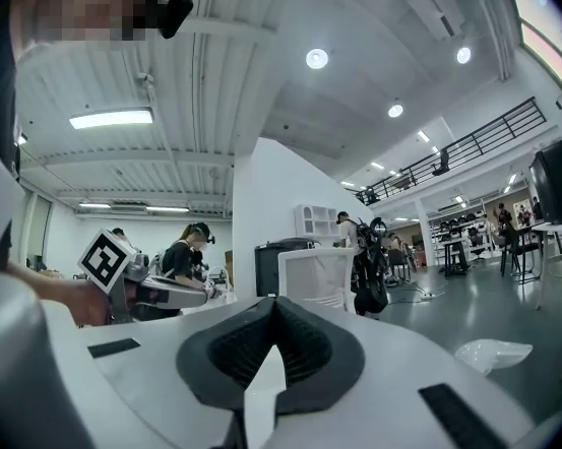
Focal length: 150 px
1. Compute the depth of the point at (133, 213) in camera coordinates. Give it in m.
3.59
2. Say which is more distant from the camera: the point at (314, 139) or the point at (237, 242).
point at (314, 139)
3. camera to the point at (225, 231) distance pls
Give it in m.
4.35
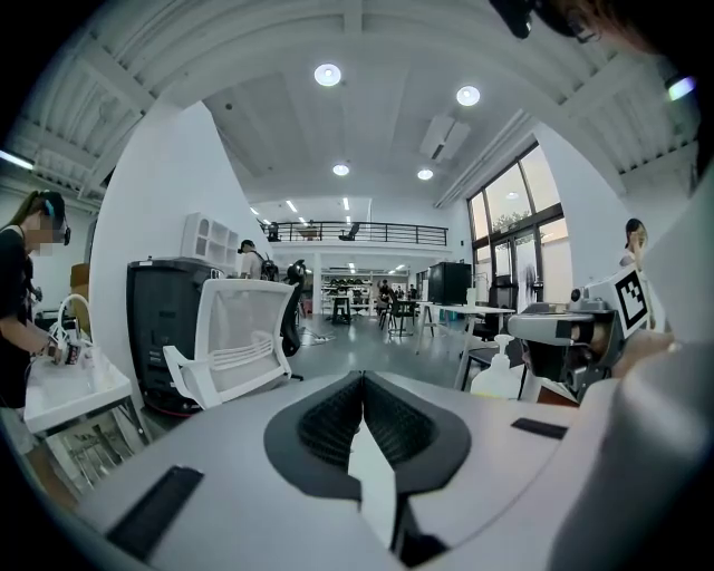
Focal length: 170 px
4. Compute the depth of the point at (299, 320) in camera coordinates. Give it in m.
4.41
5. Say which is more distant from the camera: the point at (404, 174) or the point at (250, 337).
point at (404, 174)
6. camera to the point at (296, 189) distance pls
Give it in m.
5.76
